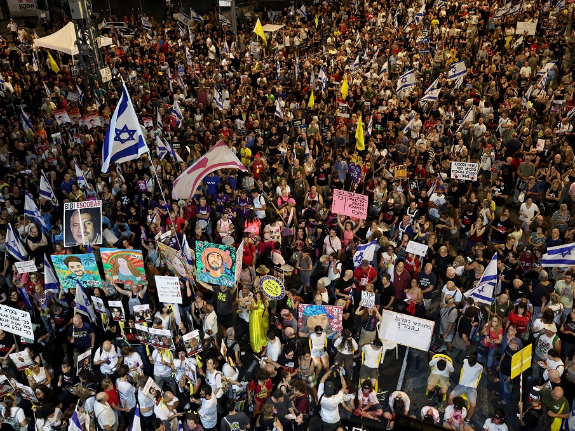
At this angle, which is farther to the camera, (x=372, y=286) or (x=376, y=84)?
(x=376, y=84)

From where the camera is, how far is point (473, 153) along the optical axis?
1726cm

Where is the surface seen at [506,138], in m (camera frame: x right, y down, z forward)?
(6.16, -2.17, 16.55)

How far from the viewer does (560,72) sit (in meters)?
23.0

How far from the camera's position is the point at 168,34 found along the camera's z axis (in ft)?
94.3

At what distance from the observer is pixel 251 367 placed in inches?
438

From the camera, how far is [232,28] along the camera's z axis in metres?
29.4

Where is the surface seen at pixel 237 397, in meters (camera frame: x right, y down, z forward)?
(-0.82, 2.99, 9.47)

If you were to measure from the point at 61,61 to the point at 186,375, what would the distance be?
22.2 metres

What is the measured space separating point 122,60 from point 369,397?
2015 centimetres

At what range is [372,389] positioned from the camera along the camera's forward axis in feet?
30.4

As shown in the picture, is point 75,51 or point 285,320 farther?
point 75,51

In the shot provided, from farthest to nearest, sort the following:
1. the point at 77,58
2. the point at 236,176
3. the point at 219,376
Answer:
the point at 77,58 > the point at 236,176 > the point at 219,376

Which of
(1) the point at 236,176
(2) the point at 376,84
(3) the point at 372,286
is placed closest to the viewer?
(3) the point at 372,286

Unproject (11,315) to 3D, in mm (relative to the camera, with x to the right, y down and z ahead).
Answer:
(-4892, 1770, 10147)

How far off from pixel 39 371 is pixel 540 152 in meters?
13.1

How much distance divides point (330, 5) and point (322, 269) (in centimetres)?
2445

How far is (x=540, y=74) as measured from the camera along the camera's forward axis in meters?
19.3

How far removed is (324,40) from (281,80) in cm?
702

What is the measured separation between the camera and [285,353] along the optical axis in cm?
987

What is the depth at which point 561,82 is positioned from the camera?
67.4 ft

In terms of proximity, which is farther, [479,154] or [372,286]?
[479,154]

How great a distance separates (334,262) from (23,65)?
20.2m
